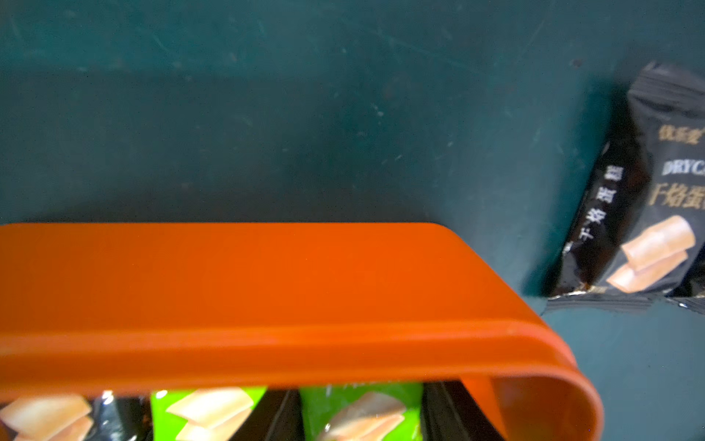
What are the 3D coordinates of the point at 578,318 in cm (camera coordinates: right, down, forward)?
(10.9, 4.6, 12.1)

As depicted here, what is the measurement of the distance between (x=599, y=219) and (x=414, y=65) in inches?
3.50

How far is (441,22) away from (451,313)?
8.2 centimetres

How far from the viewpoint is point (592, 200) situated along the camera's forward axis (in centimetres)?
9.6

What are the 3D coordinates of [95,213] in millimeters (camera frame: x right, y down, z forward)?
(-91, -1, 86)

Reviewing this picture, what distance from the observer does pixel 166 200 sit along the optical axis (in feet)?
0.29

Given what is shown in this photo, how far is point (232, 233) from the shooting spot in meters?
0.08

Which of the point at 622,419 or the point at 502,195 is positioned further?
the point at 622,419

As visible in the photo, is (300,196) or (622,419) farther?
(622,419)

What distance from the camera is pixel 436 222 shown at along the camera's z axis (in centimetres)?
9.9

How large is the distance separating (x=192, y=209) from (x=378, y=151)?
70mm

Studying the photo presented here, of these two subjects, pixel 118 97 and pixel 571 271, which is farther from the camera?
pixel 571 271

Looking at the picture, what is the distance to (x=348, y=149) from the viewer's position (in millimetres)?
87

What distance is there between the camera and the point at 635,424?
0.492ft

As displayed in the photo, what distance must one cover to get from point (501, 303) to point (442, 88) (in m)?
0.07

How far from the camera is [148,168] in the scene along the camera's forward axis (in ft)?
0.28

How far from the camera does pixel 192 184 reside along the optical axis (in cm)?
8.6

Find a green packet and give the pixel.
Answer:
(343, 401)

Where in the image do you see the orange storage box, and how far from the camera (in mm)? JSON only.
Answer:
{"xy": [267, 286], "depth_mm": 58}
